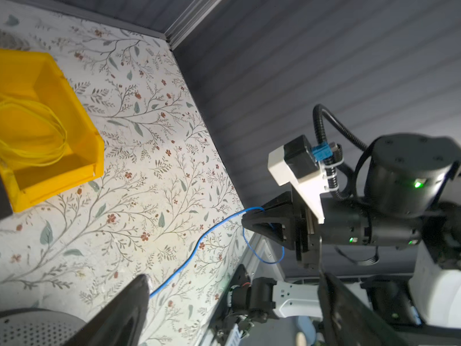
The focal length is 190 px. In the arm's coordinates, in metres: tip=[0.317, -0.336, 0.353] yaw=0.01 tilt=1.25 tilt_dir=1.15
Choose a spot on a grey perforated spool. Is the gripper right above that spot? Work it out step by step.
Grey perforated spool: pixel (32, 328)
Spot straight below the gripper: (44, 303)
Error right in the image: about -0.014 m
Error up in the image: about -0.023 m
Image right, in the arm's axes = (cos(yaw), sin(yaw)) = (cos(0.01), sin(0.01)) = (1.000, 0.010)
Image up, in the arm's axes = (-sin(yaw), cos(yaw)) = (-0.010, 1.000)
Move = error right * image right + error up * image up = -0.014 * (1.000, 0.010) + (-0.023) * (-0.010, 1.000) = (-0.014, -0.023) m
New position = tip + move = (0.317, -0.336) + (-0.014, -0.023) = (0.303, -0.359) m
Length of the move = sqrt((-0.014)^2 + (-0.023)^2) = 0.027 m
Lined up (within 0.02 m)? 0.027 >= 0.02, so no
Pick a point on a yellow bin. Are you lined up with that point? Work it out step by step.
Yellow bin: pixel (17, 75)
Spot straight below the gripper: (44, 303)
Error right in the image: about -0.149 m
Error up in the image: about 0.260 m
Image right, in the arm's axes = (cos(yaw), sin(yaw)) = (cos(0.01), sin(0.01)) = (1.000, 0.010)
Image up, in the arm's axes = (-sin(yaw), cos(yaw)) = (-0.010, 1.000)
Move = error right * image right + error up * image up = -0.149 * (1.000, 0.010) + 0.260 * (-0.010, 1.000) = (-0.152, 0.259) m
New position = tip + move = (0.317, -0.336) + (-0.152, 0.259) = (0.165, -0.077) m
Length of the move = sqrt((-0.152)^2 + 0.259^2) = 0.300 m
Lined up (within 0.02 m)? 0.300 >= 0.02, so no
